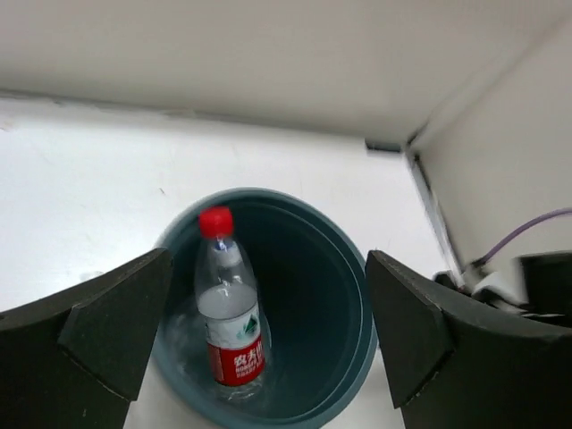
1. Determine the physical width of the labelled bottle at [225, 281]. Report lengths in inches. Digits only.
2.5
2. need width of the red cap at [215, 219]
Report lengths in inches. Digits only.
1.2
3. If you measured straight from the labelled bottle at [225, 281] to the red cap at [215, 219] with a ruler, what would you get, in inches? Digits only.
2.7
